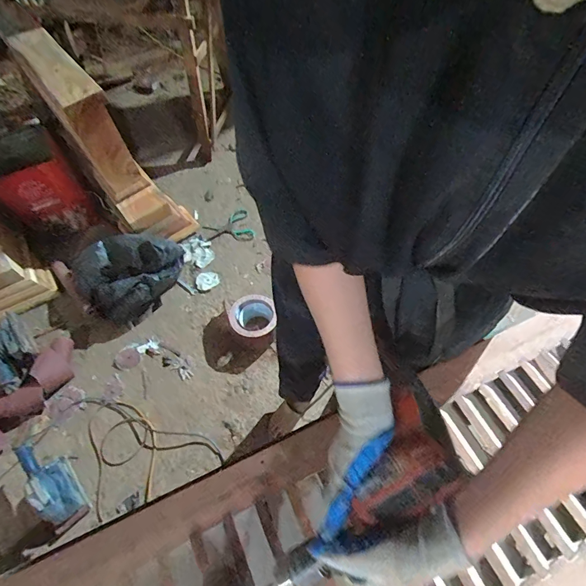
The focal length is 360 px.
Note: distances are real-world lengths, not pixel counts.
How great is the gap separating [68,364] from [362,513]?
129.0cm

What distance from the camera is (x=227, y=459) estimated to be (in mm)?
1158

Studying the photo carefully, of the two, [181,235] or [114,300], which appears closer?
[114,300]

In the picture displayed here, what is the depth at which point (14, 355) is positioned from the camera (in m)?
1.278

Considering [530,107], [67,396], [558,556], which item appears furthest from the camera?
[67,396]

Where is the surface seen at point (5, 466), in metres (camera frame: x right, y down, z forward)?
(-0.924, 0.557, 1.170)

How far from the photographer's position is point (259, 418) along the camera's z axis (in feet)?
4.021

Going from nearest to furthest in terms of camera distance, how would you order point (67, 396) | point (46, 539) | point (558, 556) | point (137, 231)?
1. point (558, 556)
2. point (46, 539)
3. point (67, 396)
4. point (137, 231)

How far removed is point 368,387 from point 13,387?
1390 mm

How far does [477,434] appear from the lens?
0.518 metres

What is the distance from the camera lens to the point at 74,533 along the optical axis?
1.067 meters

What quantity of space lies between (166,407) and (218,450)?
237mm

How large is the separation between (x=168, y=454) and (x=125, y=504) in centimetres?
17.2

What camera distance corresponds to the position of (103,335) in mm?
1381

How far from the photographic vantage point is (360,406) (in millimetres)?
373

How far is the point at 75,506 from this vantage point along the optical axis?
3.396 feet

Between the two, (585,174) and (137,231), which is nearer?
(585,174)

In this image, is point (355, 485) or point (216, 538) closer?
point (355, 485)

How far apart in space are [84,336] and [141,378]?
0.291m

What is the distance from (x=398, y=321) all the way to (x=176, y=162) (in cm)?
188.8

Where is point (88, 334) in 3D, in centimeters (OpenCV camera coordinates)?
(-77.5, 15.5, 137.6)

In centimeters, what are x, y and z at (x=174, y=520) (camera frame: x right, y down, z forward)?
(-14.7, 28.2, 45.2)

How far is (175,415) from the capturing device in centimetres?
123.1
